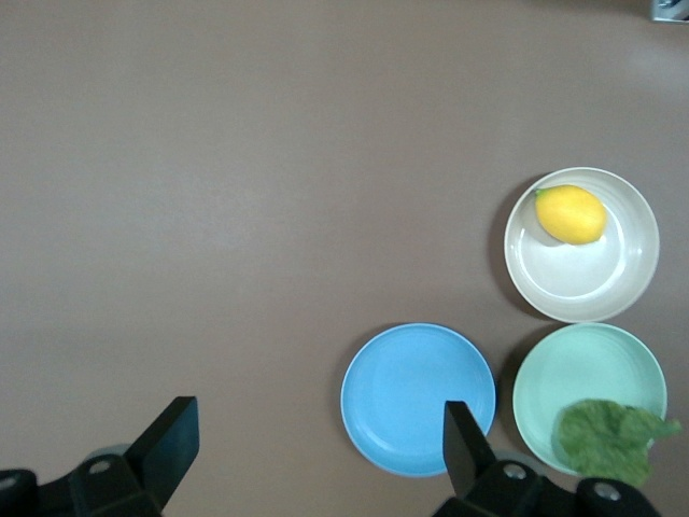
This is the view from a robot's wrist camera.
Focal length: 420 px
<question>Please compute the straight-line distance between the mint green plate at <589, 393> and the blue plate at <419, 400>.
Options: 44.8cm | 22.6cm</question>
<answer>22.6cm</answer>
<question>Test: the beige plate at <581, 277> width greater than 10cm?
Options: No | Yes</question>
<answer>Yes</answer>
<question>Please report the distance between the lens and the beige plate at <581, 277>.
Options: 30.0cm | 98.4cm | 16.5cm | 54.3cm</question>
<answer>54.3cm</answer>
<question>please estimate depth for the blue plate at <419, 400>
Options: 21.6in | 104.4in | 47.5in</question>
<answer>21.6in</answer>
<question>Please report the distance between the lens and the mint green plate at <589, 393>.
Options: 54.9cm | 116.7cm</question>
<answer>54.9cm</answer>
